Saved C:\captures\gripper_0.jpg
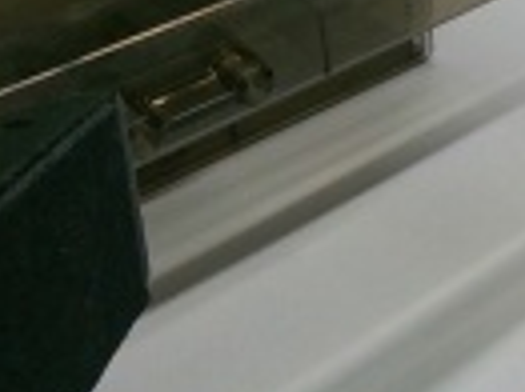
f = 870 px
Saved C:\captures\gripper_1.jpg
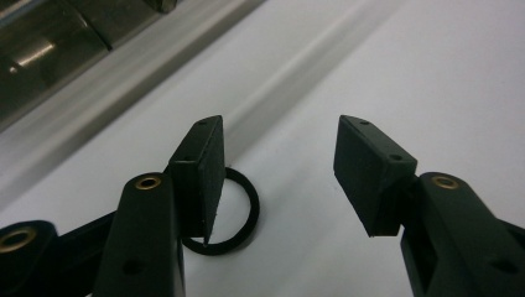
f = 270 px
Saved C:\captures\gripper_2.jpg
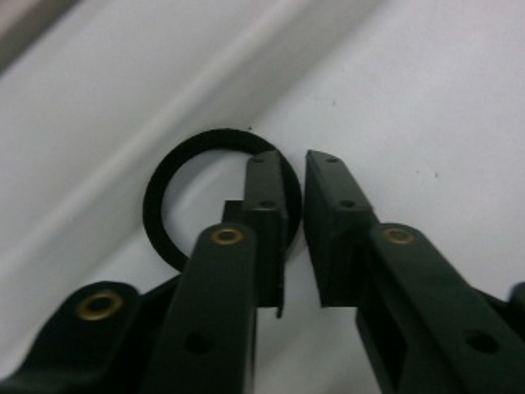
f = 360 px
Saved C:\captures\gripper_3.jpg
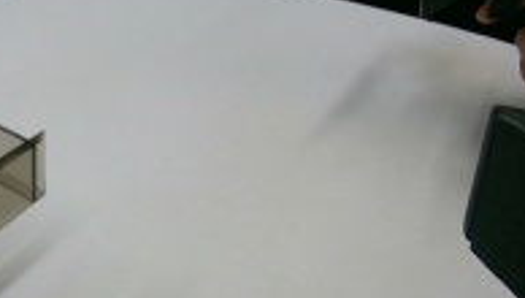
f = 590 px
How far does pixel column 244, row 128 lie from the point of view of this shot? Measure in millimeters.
Roughly 415 millimetres
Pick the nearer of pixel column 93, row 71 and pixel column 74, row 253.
Pixel column 74, row 253
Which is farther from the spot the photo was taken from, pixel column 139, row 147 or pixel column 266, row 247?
Pixel column 139, row 147
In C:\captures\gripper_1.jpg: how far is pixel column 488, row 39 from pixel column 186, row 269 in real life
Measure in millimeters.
Roughly 245 millimetres
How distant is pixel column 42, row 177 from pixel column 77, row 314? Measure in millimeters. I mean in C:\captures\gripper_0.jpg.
Roughly 13 millimetres
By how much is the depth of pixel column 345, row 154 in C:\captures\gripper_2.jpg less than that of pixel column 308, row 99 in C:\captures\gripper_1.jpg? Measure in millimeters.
59 millimetres
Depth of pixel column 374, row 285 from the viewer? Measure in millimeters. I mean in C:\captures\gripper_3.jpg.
Roughly 307 millimetres
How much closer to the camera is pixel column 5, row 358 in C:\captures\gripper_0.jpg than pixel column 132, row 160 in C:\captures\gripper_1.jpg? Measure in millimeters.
85 millimetres
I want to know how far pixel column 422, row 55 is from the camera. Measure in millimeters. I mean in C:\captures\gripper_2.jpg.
Roughly 114 millimetres
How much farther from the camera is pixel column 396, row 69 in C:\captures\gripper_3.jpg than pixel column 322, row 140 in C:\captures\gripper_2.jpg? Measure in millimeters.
419 millimetres
